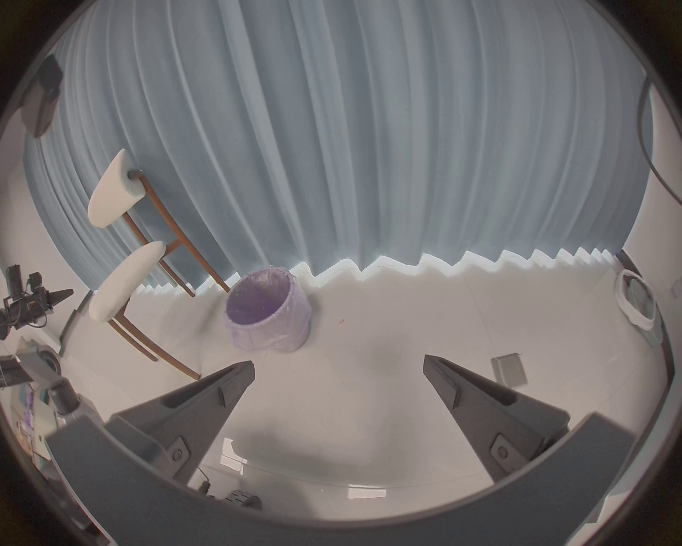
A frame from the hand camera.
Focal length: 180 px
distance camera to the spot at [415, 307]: 67 centimetres
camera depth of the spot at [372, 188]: 59 centimetres
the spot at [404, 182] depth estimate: 54 centimetres
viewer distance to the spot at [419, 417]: 40 centimetres
